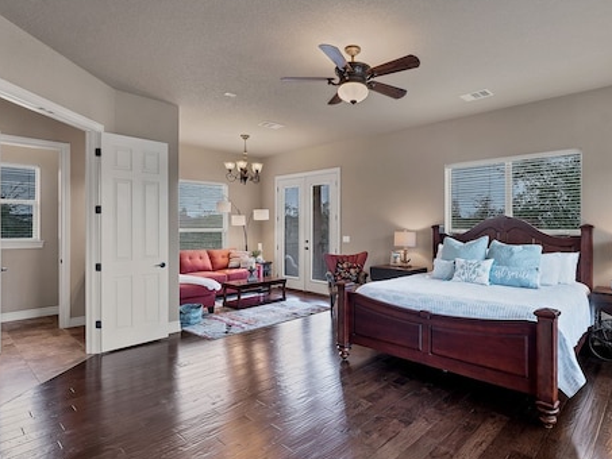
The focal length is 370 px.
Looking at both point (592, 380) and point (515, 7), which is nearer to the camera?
point (515, 7)

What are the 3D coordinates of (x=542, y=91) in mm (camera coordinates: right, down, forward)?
(2739, -1604, 4005)

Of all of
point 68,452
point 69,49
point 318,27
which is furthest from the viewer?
point 69,49

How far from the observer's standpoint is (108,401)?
3118 millimetres

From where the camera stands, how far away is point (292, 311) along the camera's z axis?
5.96m

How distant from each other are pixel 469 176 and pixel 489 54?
2191 mm

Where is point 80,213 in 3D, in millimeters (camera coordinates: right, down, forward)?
(-3108, -214, 5728)

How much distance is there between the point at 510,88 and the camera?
3.98 meters

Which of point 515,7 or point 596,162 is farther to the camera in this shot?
point 596,162

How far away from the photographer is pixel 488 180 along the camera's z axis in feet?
16.1

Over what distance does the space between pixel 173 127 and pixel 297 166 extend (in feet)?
10.4

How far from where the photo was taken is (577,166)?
4.07m

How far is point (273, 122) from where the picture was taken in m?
5.76

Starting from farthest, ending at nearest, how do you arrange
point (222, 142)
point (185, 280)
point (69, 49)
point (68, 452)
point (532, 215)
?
point (222, 142) > point (185, 280) > point (532, 215) > point (69, 49) > point (68, 452)

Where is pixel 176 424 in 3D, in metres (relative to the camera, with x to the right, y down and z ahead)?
(-0.87, 1.34, 2.69)

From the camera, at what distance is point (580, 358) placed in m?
3.51

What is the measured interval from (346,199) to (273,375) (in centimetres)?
410

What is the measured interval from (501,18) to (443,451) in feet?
9.97

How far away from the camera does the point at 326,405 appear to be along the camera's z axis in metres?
2.82

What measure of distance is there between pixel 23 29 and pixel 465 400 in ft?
15.1

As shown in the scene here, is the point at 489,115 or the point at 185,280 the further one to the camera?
the point at 185,280

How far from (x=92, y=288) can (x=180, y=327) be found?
1.22m

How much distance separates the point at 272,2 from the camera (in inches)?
105
